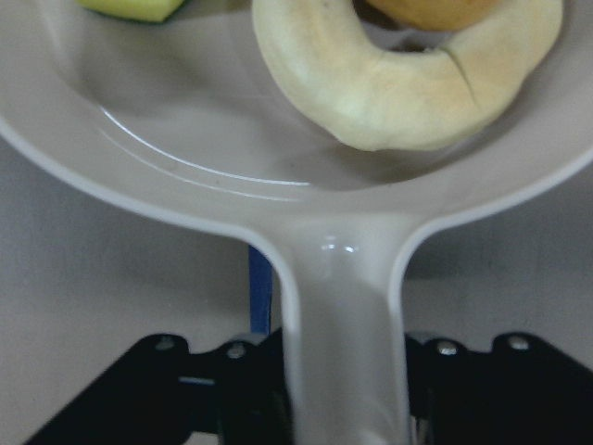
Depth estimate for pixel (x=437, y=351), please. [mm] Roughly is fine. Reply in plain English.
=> Its depth is about 106 mm.
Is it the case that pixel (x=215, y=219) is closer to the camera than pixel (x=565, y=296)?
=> yes
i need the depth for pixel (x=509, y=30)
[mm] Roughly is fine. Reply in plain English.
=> Pixel (x=509, y=30) sits about 146 mm away.
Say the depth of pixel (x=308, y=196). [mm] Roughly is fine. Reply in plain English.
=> Depth: 165 mm.
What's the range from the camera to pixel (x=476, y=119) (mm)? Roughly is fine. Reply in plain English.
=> Its depth is about 146 mm.
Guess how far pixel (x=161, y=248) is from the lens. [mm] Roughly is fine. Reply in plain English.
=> Close to 181 mm.
